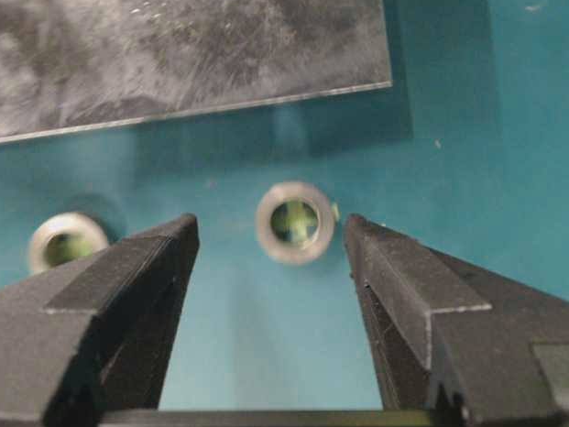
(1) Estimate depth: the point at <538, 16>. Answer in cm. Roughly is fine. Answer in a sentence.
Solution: The range from the camera to the point at <538, 16> is 19 cm.
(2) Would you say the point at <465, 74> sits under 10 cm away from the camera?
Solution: No.
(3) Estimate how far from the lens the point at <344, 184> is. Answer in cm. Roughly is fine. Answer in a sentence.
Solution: Relative to the camera, the point at <344, 184> sits at a depth of 19 cm.
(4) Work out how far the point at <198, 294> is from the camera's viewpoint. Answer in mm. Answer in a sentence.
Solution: The distance from the camera to the point at <198, 294> is 194 mm.
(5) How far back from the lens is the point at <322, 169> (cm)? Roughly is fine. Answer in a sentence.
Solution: The point at <322, 169> has a depth from the camera of 19 cm.
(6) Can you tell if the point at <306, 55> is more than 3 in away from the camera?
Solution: Yes.
